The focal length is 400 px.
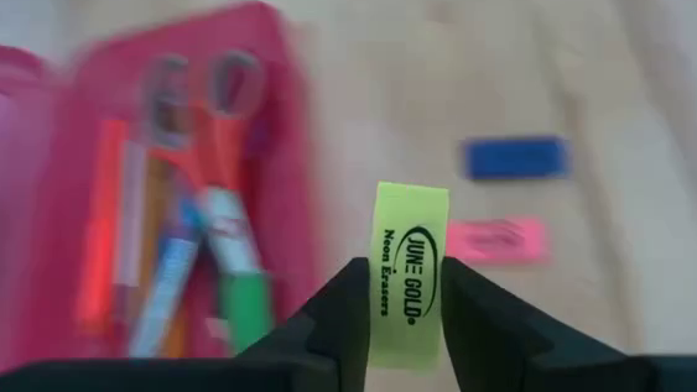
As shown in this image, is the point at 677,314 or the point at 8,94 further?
the point at 8,94

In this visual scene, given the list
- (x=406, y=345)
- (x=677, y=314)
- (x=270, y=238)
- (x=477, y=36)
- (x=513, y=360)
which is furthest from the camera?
(x=477, y=36)

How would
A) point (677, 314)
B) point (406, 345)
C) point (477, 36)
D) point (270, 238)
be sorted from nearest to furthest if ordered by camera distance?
1. point (406, 345)
2. point (677, 314)
3. point (270, 238)
4. point (477, 36)

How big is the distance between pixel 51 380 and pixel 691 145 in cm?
25.2

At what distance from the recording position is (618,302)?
169mm

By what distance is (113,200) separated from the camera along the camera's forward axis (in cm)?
23.7

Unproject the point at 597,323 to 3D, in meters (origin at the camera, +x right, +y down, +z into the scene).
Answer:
(0.109, 0.056, 0.167)

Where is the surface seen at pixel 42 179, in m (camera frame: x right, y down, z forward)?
(-0.169, -0.009, 0.229)

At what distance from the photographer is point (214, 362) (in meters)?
0.036

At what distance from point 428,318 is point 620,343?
0.386 feet

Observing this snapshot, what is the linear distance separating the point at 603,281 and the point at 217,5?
30.8 cm

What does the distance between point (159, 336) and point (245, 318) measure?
0.049 m

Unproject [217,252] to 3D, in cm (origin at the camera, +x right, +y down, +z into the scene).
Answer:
(-6.6, 2.9, 20.6)

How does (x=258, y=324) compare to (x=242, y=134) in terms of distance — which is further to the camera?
(x=242, y=134)

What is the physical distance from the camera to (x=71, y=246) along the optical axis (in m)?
0.229

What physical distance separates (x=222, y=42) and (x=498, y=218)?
0.188 metres

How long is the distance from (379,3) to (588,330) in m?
0.231

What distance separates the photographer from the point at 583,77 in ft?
0.711

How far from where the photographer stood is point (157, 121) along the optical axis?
0.765 feet

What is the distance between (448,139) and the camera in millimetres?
219

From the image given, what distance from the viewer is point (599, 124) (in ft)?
0.668

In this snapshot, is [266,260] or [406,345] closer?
[406,345]

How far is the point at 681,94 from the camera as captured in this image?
0.200 metres
